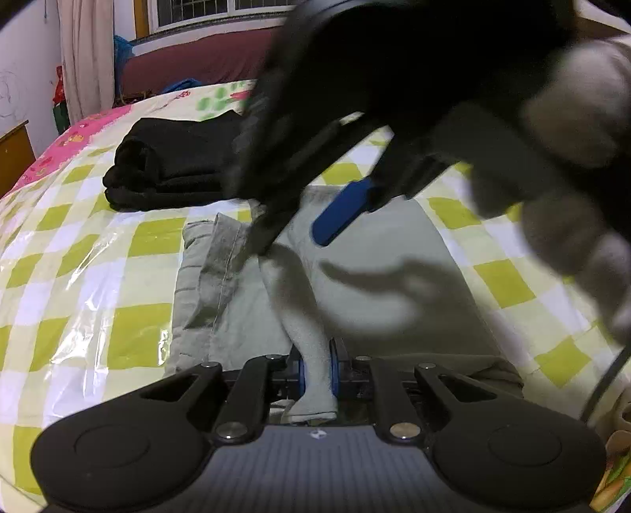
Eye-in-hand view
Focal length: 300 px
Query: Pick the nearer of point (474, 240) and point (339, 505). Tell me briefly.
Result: Between point (474, 240) and point (339, 505), the one more in the foreground is point (339, 505).
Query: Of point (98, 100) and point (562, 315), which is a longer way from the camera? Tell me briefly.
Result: Checking point (98, 100) against point (562, 315), the farther from the camera turns out to be point (98, 100).
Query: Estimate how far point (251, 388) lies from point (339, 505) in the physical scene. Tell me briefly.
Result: Going straight from point (339, 505) to point (251, 388) covers 45 millimeters.
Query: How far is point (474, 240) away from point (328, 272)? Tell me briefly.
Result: A straight line from point (474, 240) to point (328, 272) would be 170 millimeters long.
